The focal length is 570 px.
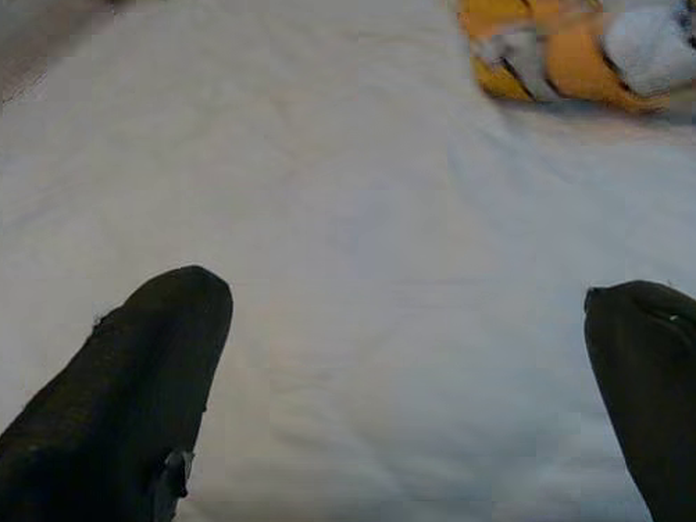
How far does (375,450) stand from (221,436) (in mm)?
101

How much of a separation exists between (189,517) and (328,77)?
20.32 inches

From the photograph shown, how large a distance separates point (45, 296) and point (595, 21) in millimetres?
518

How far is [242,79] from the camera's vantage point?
75.1 cm

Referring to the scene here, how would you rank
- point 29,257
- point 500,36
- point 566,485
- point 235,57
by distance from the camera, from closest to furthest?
point 566,485
point 29,257
point 500,36
point 235,57

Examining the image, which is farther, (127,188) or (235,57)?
(235,57)

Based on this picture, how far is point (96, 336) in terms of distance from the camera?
0.076 m

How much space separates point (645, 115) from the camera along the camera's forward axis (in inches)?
18.43

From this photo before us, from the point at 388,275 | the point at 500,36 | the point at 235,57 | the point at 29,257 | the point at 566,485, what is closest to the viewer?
the point at 566,485

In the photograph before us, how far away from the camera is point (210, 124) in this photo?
0.668 meters

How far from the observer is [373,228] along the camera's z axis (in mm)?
455

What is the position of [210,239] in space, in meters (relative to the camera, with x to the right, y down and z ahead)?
(-0.118, -0.018, 0.493)

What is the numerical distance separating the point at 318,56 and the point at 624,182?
46.5cm

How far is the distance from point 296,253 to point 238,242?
2.33 inches

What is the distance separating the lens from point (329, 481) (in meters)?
0.350

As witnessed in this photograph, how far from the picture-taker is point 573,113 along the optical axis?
19.79 inches

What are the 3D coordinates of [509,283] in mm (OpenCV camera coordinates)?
(109, 16, 382)

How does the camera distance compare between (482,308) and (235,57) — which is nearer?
(482,308)

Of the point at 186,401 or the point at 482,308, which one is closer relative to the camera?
the point at 186,401

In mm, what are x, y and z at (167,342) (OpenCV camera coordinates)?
(-24, 11, 75)

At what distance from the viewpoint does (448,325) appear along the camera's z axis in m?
0.372

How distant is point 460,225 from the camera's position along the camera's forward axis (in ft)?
1.421

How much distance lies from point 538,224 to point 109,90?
68.4cm
